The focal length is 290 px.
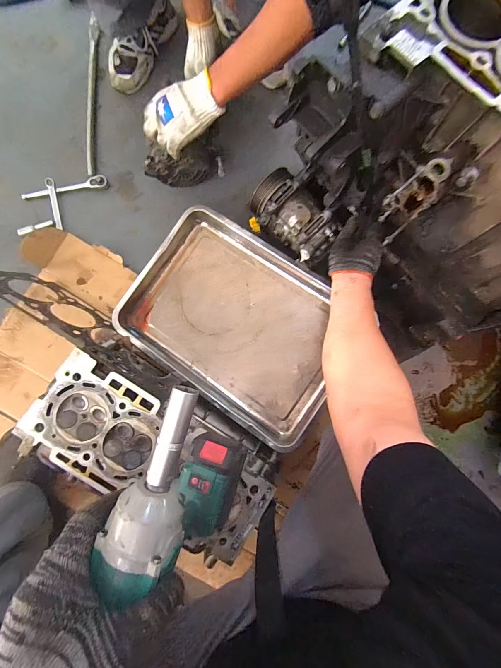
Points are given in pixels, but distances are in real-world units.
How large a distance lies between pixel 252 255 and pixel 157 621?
617 millimetres

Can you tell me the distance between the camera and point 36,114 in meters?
0.72

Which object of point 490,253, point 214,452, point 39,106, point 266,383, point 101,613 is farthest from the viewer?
point 39,106

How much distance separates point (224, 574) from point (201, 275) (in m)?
0.71

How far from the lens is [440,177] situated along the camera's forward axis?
422 millimetres

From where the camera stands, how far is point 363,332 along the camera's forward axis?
41.4 centimetres

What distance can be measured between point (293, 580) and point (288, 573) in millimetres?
11

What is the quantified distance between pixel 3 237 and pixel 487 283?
41.12 inches

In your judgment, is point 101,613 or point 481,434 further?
point 481,434

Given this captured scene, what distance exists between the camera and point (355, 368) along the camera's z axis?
0.38 meters

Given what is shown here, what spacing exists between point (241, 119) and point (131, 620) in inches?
34.78

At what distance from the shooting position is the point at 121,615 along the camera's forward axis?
0.639 ft

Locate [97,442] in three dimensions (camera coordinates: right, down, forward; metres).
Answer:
(-0.264, 0.188, 0.504)

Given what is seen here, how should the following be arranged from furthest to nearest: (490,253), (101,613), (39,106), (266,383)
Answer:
1. (39,106)
2. (266,383)
3. (490,253)
4. (101,613)

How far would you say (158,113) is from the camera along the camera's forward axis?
526 millimetres

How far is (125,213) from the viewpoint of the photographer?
0.74 m

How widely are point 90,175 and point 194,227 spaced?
0.937 ft

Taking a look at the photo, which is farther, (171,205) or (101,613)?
(171,205)

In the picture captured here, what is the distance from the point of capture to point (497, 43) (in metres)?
0.36

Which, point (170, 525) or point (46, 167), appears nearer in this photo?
point (170, 525)

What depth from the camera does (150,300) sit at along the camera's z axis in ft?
2.29

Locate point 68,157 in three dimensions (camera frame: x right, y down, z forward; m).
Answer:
(-0.449, -0.436, 0.717)

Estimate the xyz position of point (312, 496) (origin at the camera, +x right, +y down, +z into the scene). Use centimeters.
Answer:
(9.7, 25.3, 45.4)
